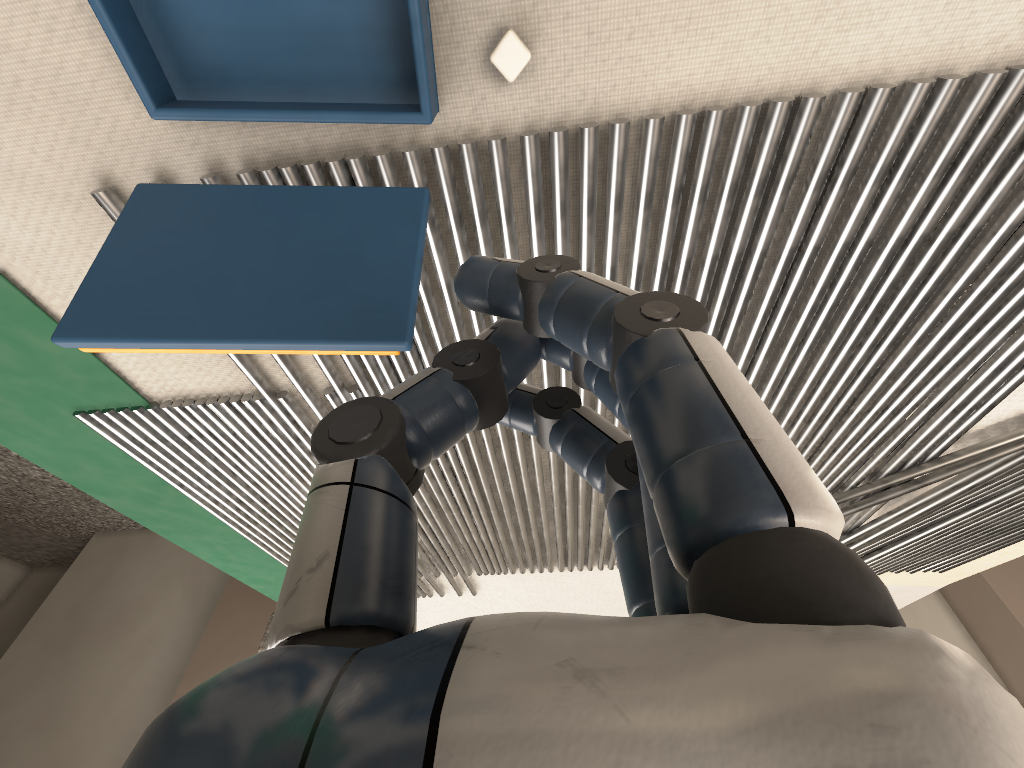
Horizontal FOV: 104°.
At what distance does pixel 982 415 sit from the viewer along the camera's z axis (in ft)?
1.815

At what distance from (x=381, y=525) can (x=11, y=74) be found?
48.4cm

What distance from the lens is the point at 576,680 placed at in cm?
3.0

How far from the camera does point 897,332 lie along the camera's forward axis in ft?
1.475

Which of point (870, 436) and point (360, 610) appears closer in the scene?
point (360, 610)

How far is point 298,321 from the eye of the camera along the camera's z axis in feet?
0.742

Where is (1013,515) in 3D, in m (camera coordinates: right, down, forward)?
(0.949, 0.249, 0.751)

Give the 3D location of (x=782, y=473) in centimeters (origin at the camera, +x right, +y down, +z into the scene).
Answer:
(3.1, 1.0, 4.6)

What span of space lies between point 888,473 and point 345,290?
867 mm

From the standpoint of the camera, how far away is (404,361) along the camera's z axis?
0.488 meters

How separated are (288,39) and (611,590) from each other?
1.267 m

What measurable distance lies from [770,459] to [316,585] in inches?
2.69

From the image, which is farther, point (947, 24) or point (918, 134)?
point (918, 134)

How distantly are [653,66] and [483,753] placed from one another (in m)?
0.385

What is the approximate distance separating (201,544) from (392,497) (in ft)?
3.592

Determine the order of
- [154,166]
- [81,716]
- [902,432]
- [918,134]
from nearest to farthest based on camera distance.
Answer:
[918,134], [154,166], [902,432], [81,716]

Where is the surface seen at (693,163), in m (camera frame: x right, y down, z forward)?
(0.155, -0.188, 0.338)

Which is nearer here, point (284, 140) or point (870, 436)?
point (284, 140)

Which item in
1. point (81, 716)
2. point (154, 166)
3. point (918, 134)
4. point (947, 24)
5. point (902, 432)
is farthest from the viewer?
point (81, 716)

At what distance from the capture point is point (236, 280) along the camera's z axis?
0.779ft

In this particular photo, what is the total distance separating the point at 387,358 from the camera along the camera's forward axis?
1.591 feet

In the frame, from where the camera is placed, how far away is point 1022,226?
1.222 ft

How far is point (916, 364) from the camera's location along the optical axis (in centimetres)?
48.6
